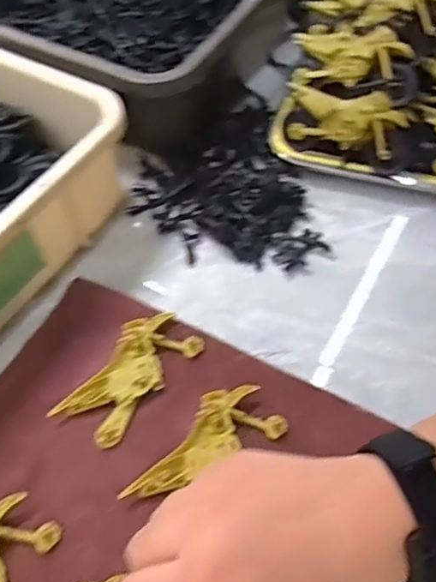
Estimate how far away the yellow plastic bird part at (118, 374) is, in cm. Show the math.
Edges: (198, 336), (97, 446)
Actual size: about 10.5 cm
Apparent size = sqrt((198 - 97)^2 + (446 - 336)^2) = 149 px
Focal length: about 590 px
Depth = focal length * actual size / apparent size = 590 * 10.5 / 149 = 41.6 cm
